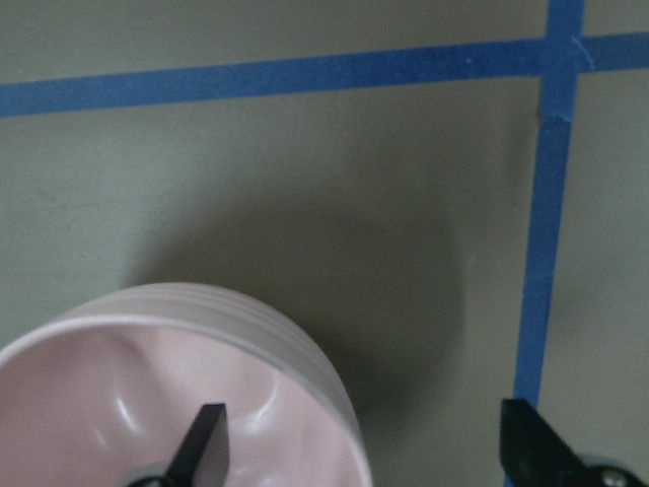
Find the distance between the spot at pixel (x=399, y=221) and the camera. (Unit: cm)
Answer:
15.9 centimeters
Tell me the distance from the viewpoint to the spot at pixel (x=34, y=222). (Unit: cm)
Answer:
16.7 centimeters
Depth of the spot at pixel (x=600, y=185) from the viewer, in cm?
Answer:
15.0 centimeters
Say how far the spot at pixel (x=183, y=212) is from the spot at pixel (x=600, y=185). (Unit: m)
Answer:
0.139 meters
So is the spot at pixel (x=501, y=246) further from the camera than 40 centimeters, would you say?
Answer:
nope
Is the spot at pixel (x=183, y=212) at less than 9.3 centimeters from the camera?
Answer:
nope
